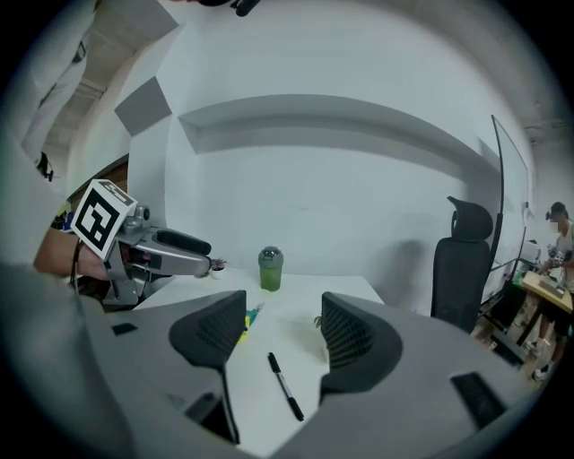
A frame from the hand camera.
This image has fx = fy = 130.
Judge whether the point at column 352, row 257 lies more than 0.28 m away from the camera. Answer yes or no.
Yes.
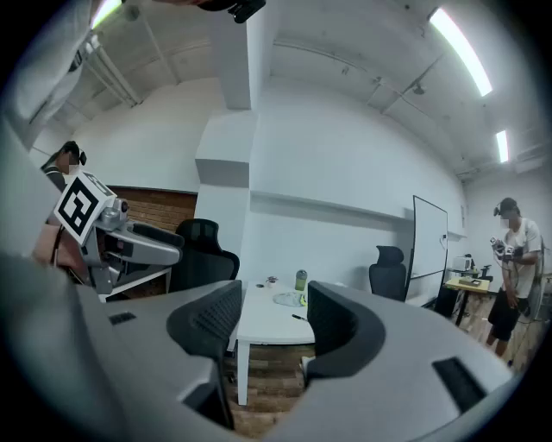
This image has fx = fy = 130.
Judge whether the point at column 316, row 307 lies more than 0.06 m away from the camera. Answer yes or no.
Yes.
